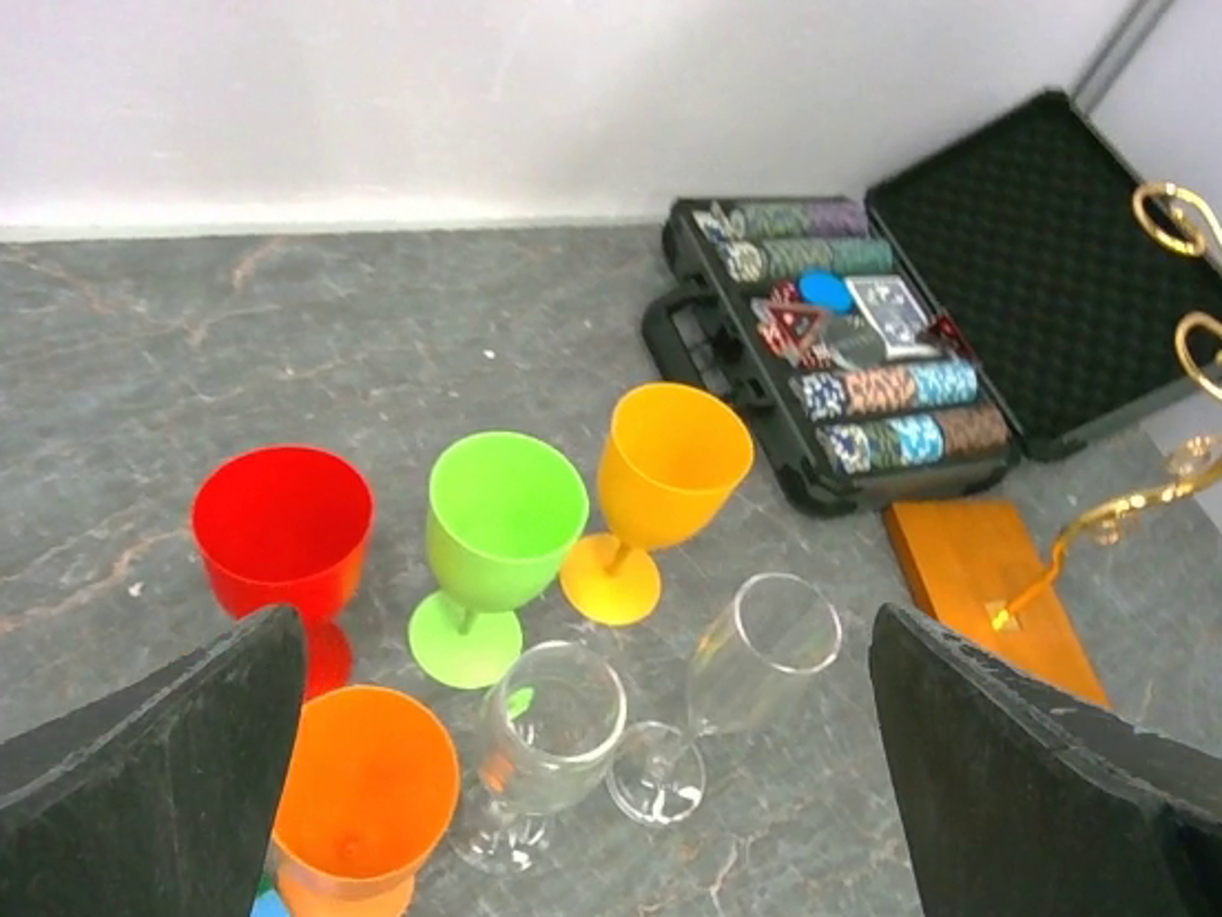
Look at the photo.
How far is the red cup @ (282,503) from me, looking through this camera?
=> Roughly 0.510 meters.
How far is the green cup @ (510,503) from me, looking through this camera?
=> Roughly 0.564 meters.
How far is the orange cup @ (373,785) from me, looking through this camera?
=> Roughly 0.425 meters.
